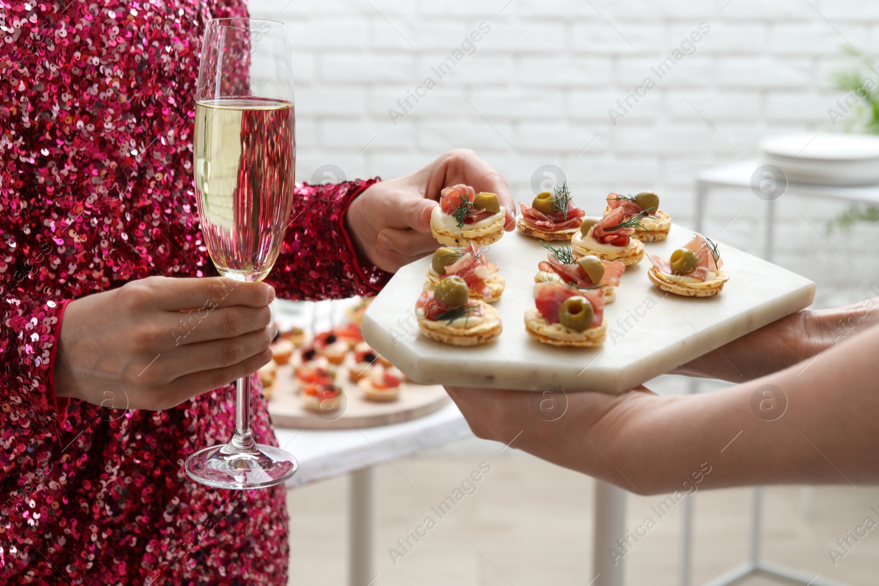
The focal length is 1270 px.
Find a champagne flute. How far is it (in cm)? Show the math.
Pixel: (245, 201)
Opposite edges: (241, 486), (245, 18)
Span in pixels = sqrt((245 - 241)^2 + (486 - 18)^2) = 468 px
Physical span ≈ 23.5 cm
Depth = focal length * physical span / span in pixels = 1270 * 23.5 / 468 = 63.8 cm
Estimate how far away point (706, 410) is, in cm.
61.7
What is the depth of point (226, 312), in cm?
64.6
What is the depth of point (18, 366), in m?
0.659
